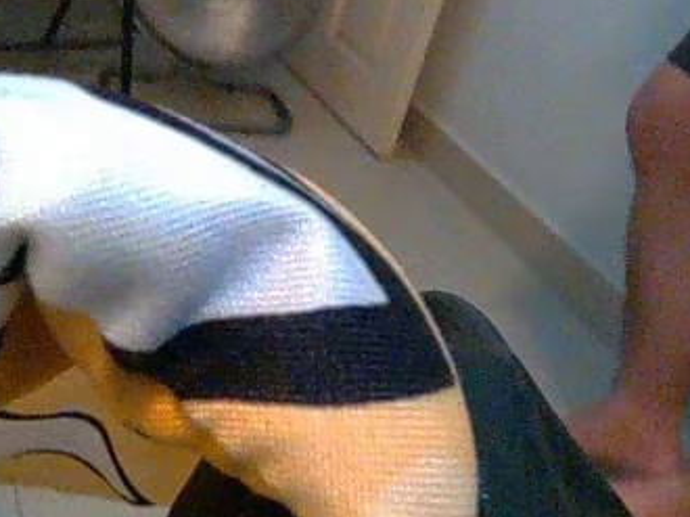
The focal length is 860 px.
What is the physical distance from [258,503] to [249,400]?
11 millimetres

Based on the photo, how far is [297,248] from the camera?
0.203 ft

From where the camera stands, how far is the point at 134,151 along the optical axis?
6.1 cm

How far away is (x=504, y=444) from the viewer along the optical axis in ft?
0.21

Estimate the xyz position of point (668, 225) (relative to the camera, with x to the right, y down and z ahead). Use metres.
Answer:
(0.373, -0.039, 1.005)

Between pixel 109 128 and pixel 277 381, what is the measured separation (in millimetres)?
22

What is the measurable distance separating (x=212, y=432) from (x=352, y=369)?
0.01 metres

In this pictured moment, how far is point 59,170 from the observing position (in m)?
0.06

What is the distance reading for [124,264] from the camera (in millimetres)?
60

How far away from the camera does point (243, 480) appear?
0.210ft

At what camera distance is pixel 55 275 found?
6.1 centimetres

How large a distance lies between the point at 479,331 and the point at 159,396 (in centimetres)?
3.0

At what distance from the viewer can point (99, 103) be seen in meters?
0.07

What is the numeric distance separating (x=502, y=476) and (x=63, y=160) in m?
0.04

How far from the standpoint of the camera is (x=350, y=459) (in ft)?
0.19

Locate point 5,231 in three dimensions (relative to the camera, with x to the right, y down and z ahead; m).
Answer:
(-0.025, -0.002, 0.060)

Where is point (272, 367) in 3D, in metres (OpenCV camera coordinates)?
(-0.005, 0.008, 0.060)
